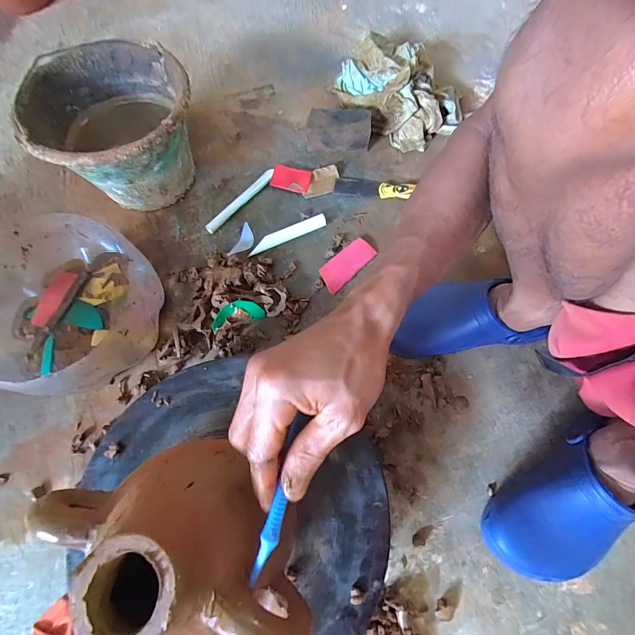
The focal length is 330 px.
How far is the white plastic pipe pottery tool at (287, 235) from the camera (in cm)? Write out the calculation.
Edges: (249, 253), (326, 221)
Actual span across the view ≈ 14.7 cm
Span in pixels = √((326 − 249)² + (253 − 221)²) = 83 px
Depth = focal length × actual span ÷ span in pixels = 330 × 14.7 ÷ 83 = 58.4 cm
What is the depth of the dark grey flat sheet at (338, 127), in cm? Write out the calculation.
Edges: (306, 130), (371, 130)
Actual span across the view ≈ 12.8 cm
Span in pixels = 371 − 306 = 65 px
Depth = focal length × actual span ÷ span in pixels = 330 × 12.8 ÷ 65 = 65.0 cm
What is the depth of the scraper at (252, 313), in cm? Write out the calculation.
Edges: (211, 327), (265, 310)
Actual span across the view ≈ 8.7 cm
Span in pixels = √((265 − 211)² + (327 − 310)²) = 57 px
Depth = focal length × actual span ÷ span in pixels = 330 × 8.7 ÷ 57 = 50.4 cm
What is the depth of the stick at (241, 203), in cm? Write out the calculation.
Edges: (207, 231), (273, 171)
Actual span across the view ≈ 16.8 cm
Span in pixels = √((273 − 207)² + (231 − 171)²) = 89 px
Depth = focal length × actual span ÷ span in pixels = 330 × 16.8 ÷ 89 = 62.3 cm
